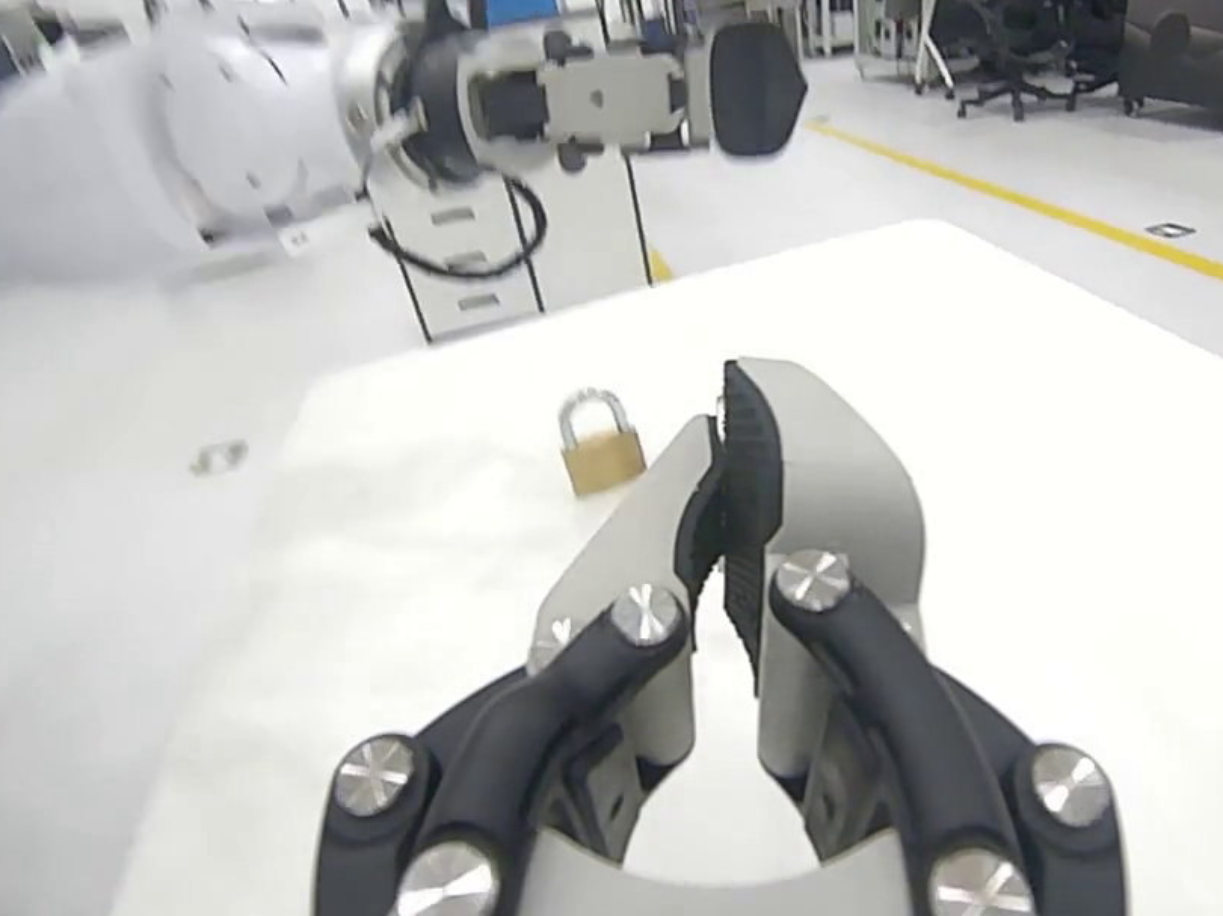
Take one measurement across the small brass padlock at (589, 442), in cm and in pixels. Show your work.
True span ≈ 4.5 cm
Edges: (561, 452), (635, 427)
Span in the image = √((635 - 561)² + (452 - 427)²) = 78 px
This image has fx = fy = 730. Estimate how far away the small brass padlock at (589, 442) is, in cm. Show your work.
Distance from the camera = focal length × true span / span in the image = 730 × 4.5 / 78 = 42.1 cm
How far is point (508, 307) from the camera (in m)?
2.336
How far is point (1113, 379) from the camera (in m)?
0.439
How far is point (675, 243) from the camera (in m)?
3.081
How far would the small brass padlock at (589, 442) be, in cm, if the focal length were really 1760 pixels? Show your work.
Distance from the camera = focal length × true span / span in the image = 1760 × 4.5 / 78 = 101.5 cm
